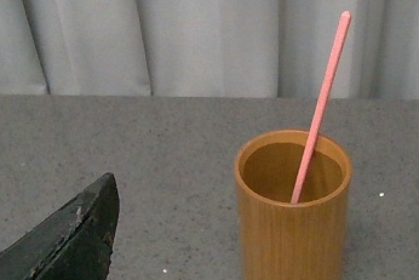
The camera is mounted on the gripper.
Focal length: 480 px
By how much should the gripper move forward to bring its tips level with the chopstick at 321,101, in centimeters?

22.8 cm

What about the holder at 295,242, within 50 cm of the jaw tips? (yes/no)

yes

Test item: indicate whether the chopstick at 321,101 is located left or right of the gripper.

right

